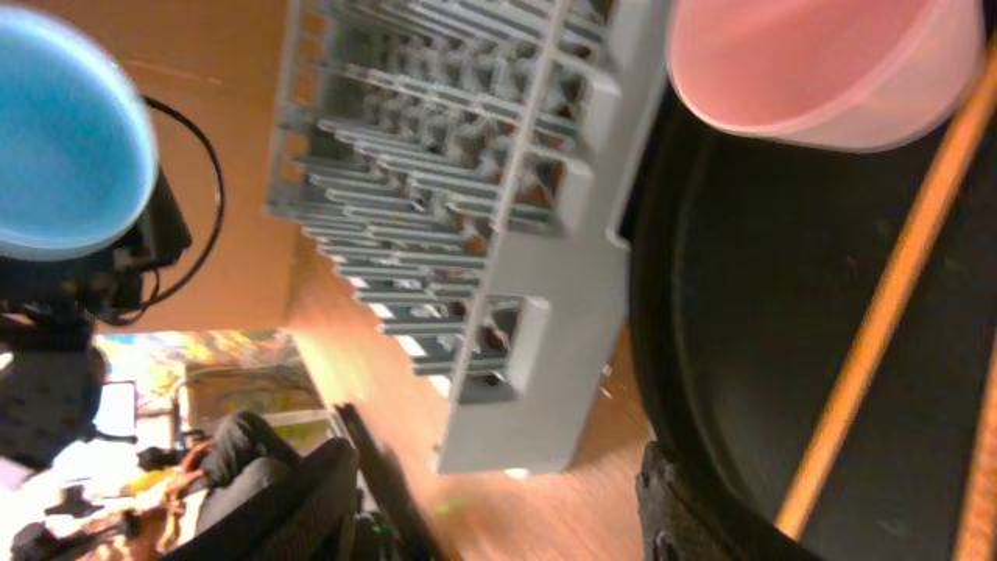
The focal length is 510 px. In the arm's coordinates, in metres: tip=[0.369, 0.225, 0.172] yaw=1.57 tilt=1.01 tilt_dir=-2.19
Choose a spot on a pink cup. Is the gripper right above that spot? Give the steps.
Pink cup: pixel (877, 70)
Going straight down, the gripper lands at: (842, 393)
Gap right in the image ≈ 0.039 m
Gap up in the image ≈ 0.092 m
Image right, in the arm's axes = (cos(yaw), sin(yaw)) = (cos(1.57), sin(1.57)) = (0.001, 1.000)
Image up, in the arm's axes = (-sin(yaw), cos(yaw)) = (-1.000, 0.001)
Move = gap right · image right + gap up · image up = 0.039 · (0.001, 1.000) + 0.092 · (-1.000, 0.001) = (-0.092, 0.039) m
Target = tip + move = (0.369, 0.225) + (-0.092, 0.039) = (0.277, 0.264) m
Length of the move = √((-0.092)² + 0.039²) = 0.100 m
Lined up (within 0.02 m)? 0.100 ≥ 0.02, so no
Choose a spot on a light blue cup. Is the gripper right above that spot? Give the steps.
Light blue cup: pixel (78, 139)
Going straight down, the gripper lands at: (842, 393)
Gap right in the image ≈ -0.193 m
Gap up in the image ≈ 0.104 m
Image right, in the arm's axes = (cos(yaw), sin(yaw)) = (cos(1.57), sin(1.57)) = (0.001, 1.000)
Image up, in the arm's axes = (-sin(yaw), cos(yaw)) = (-1.000, 0.001)
Move = gap right · image right + gap up · image up = -0.193 · (0.001, 1.000) + 0.104 · (-1.000, 0.001) = (-0.104, -0.193) m
Target = tip + move = (0.369, 0.225) + (-0.104, -0.193) = (0.265, 0.032) m
Length of the move = √((-0.104)² + (-0.193)²) = 0.219 m
Lined up (within 0.02 m)? 0.219 ≥ 0.02, so no
